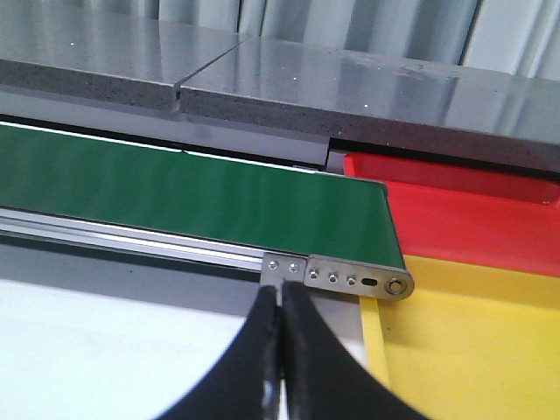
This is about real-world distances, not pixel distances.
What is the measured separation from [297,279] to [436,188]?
37.1 centimetres

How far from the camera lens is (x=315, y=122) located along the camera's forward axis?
59.7 centimetres

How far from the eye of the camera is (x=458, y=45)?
45.38 inches

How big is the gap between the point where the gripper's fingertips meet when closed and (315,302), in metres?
0.271

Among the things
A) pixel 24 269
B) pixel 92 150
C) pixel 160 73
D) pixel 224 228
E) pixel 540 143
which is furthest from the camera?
pixel 160 73

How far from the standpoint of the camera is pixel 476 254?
1.572 feet

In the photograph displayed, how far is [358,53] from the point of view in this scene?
3.490 ft

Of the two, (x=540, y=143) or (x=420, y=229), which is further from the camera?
(x=540, y=143)

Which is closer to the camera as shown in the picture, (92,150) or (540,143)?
(92,150)

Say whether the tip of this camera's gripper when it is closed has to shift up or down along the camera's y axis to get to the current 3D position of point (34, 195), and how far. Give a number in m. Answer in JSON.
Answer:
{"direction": "up", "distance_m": 0.035}

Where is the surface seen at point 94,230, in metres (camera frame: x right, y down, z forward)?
(-0.139, 0.023, 0.330)

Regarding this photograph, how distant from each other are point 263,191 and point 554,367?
0.915 ft

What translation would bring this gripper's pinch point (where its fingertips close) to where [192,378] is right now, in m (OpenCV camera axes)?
(-0.061, 0.092, 0.184)

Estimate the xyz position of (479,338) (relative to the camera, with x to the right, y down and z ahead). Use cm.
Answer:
(16.8, 11.5, 36.2)

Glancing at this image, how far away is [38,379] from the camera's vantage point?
0.938ft

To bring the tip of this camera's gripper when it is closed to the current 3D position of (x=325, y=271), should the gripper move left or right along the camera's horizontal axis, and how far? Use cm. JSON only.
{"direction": "right", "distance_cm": 3.4}

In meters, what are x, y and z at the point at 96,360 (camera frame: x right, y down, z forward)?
(-0.127, 0.112, 0.305)

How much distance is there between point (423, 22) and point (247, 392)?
4.118 ft

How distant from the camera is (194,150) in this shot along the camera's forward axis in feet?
2.148

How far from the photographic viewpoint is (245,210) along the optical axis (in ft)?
1.218

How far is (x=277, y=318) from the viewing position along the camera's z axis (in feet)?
0.305

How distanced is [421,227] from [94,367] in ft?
1.248

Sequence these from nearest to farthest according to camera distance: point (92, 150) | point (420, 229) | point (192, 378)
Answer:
point (192, 378), point (92, 150), point (420, 229)

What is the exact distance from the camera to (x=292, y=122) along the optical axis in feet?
1.971

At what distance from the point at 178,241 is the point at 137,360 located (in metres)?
0.087

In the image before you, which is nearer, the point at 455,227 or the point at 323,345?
the point at 323,345

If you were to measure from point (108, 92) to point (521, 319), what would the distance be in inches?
22.49
